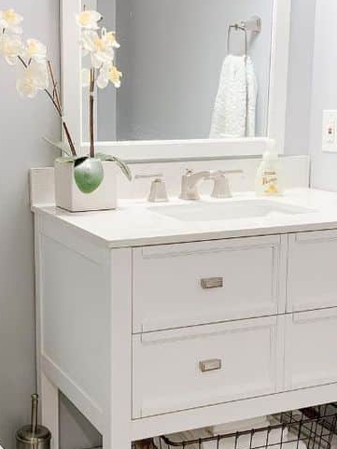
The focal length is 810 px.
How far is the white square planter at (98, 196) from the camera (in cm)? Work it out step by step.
Endpoints: (54, 186), (118, 186)
Real size ≈ 16.4 cm
Apparent size = 118 - 54 = 64 px
Depth = focal length · real size / apparent size = 810 · 16.4 / 64 = 207.6 cm
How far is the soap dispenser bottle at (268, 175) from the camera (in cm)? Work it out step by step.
Endpoints: (268, 150), (270, 195)
Real size ≈ 13.4 cm
Apparent size = √((270 - 268)² + (195 - 150)²) = 45 px
Depth = focal length · real size / apparent size = 810 · 13.4 / 45 = 241.2 cm
